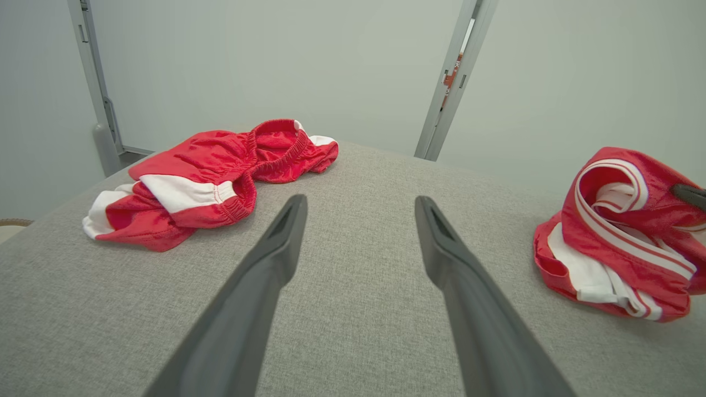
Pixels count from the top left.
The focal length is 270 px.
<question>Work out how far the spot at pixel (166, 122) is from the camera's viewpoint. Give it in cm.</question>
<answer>83.4</answer>
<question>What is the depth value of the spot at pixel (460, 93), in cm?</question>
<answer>72.8</answer>
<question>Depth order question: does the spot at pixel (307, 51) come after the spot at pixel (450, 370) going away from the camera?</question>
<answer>yes</answer>
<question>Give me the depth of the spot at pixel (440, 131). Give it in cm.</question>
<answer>78.5</answer>
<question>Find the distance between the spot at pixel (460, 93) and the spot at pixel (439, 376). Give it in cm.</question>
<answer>71.5</answer>
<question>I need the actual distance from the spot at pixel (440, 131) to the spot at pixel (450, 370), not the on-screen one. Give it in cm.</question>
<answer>69.7</answer>
